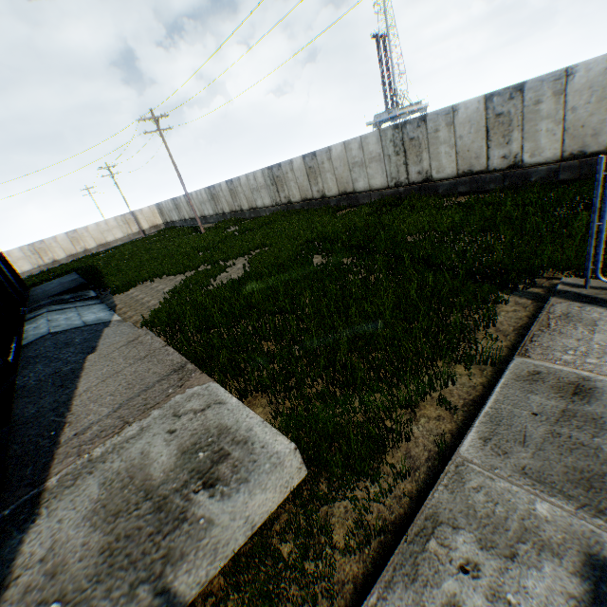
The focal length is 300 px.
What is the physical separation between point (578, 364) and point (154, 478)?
5.69m

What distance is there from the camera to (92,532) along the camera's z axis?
3328mm

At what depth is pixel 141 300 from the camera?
45.7 feet

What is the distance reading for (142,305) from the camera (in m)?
13.1

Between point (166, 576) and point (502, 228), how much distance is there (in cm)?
1000

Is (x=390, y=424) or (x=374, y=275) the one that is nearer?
(x=390, y=424)

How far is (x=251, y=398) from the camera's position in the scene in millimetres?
5621

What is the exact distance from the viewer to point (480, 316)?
560 cm

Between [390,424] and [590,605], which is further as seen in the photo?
[390,424]

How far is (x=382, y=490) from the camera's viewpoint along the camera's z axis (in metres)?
3.52

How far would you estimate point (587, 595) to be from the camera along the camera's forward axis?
7.44 feet

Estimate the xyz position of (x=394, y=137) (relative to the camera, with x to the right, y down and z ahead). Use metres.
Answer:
(4.52, -8.26, 15.14)

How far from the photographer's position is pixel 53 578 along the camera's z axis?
3.00m

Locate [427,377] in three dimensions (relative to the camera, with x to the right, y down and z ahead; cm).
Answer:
(199, 118, 488)

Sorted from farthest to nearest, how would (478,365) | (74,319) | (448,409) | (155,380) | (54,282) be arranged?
(54,282) > (74,319) > (155,380) > (478,365) > (448,409)

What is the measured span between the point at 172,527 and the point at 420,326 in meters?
4.79

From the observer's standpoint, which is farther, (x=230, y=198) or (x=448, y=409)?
(x=230, y=198)

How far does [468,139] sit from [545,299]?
10.2 m

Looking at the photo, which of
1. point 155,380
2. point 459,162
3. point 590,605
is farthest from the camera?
point 459,162

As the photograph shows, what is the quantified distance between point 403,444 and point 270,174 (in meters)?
22.8

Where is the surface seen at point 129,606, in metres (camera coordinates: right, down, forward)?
(-1.49, 2.60, 2.60)

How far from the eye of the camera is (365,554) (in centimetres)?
303

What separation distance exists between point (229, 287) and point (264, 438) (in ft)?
25.3
